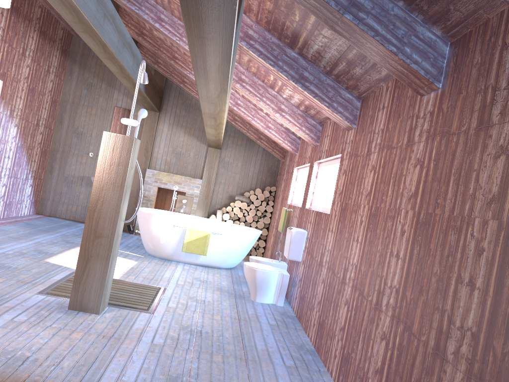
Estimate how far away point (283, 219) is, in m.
6.568
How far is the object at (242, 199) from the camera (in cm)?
877.9
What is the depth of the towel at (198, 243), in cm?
636.2
